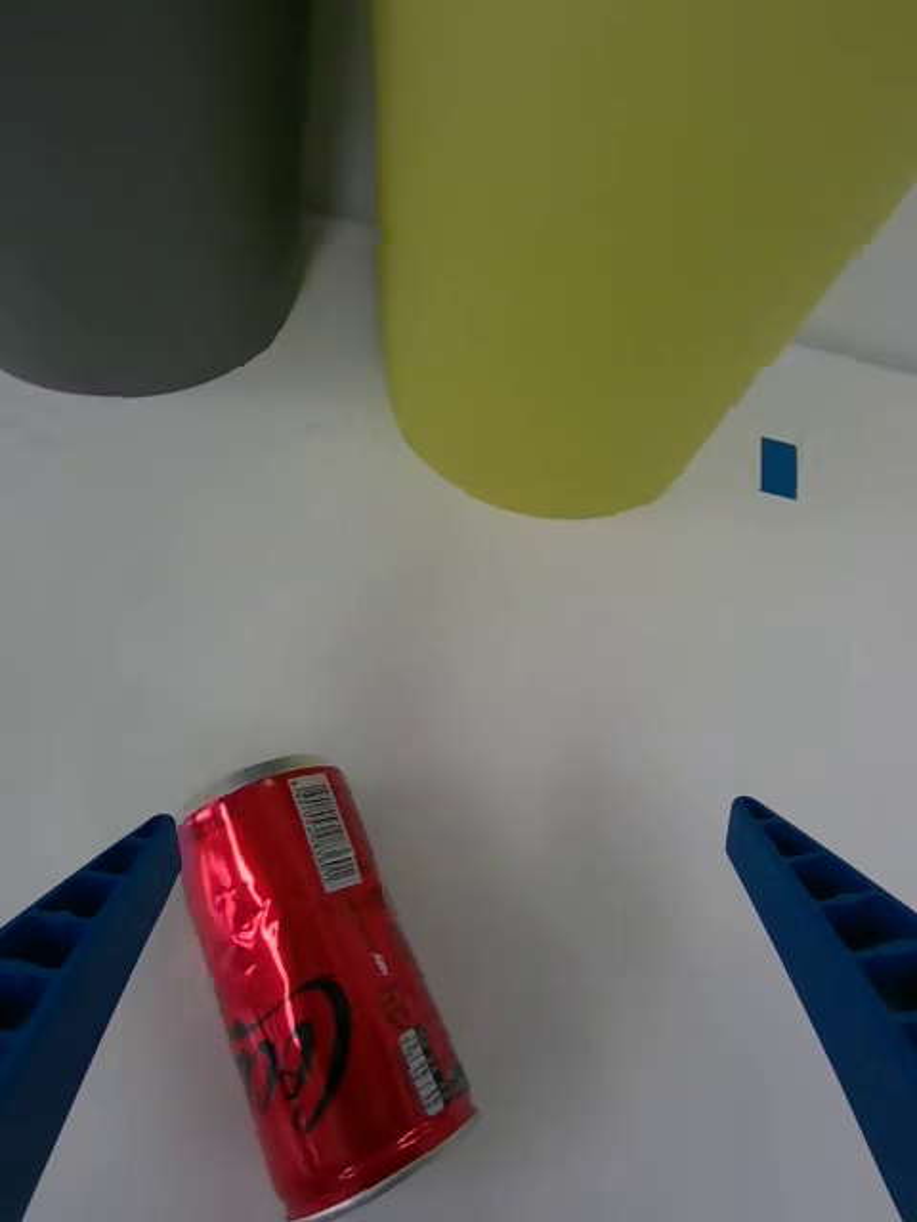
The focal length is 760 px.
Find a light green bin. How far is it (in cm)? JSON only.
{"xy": [591, 228], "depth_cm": 20.6}
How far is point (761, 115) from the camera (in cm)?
17.3
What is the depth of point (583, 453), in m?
0.29
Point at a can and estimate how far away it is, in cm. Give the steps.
Position in the image: (325, 984)
Edge pixels: (227, 779), (391, 1183)
Size in pixels = √((391 - 227)² + (1183 - 779)²) = 436 px
Physical size ≈ 10.3 cm
Distance = focal length · physical size / size in pixels = 760 · 10.3 / 436 = 18.0 cm
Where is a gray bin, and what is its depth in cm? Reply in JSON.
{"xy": [146, 172], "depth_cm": 24.1}
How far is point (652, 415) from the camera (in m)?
0.28
